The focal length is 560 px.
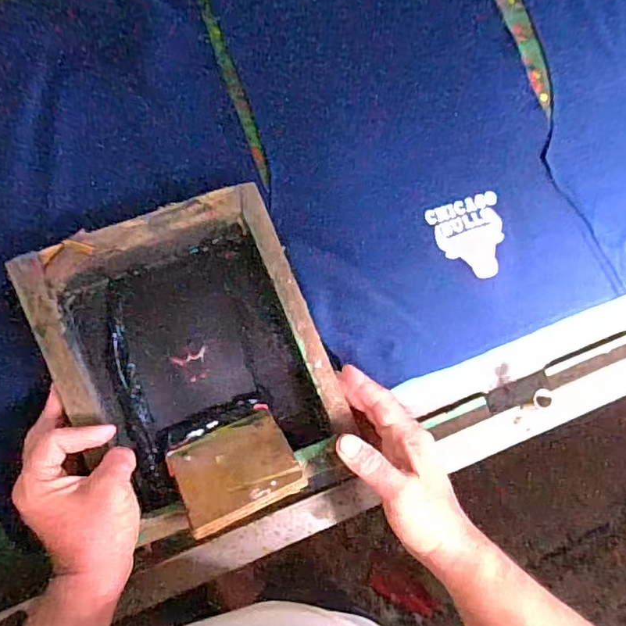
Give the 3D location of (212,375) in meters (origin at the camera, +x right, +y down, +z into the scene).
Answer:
(-0.097, 0.064, 0.537)

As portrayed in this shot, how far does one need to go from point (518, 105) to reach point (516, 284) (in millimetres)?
202

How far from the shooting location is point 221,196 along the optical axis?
1.742 ft

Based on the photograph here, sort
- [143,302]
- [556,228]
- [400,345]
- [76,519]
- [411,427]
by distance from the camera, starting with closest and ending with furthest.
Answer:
[76,519]
[411,427]
[143,302]
[400,345]
[556,228]

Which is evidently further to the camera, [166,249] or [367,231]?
[367,231]

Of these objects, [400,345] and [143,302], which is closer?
[143,302]

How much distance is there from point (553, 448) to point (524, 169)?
106.2 centimetres

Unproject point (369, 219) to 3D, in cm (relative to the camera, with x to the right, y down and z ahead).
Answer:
(5.7, -8.9, 60.7)

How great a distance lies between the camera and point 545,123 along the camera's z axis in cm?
66.8

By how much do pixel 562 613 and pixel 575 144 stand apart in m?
0.498

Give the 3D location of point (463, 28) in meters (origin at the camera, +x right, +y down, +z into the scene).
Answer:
(0.164, -0.300, 0.687)

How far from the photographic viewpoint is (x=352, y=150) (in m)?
0.626

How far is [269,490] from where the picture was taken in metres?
0.440

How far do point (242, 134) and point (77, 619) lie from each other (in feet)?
1.538

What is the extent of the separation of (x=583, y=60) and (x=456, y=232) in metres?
0.255

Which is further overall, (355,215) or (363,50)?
(363,50)

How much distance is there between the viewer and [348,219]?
23.79 inches

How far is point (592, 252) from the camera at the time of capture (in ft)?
2.089

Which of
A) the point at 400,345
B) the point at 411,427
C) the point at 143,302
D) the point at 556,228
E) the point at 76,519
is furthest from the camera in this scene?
the point at 556,228

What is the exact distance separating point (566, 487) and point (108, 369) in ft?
4.367

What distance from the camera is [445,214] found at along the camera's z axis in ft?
2.033

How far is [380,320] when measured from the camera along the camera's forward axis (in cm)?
58.2

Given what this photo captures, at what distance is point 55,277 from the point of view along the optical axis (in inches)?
19.28
